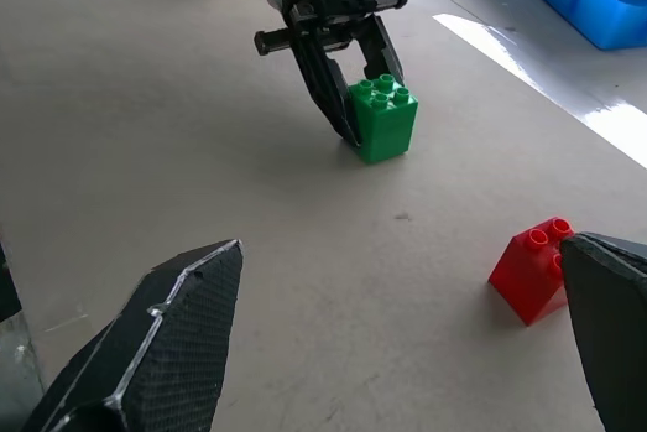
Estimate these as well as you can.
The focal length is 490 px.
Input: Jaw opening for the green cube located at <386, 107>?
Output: approximately 3.2 centimetres
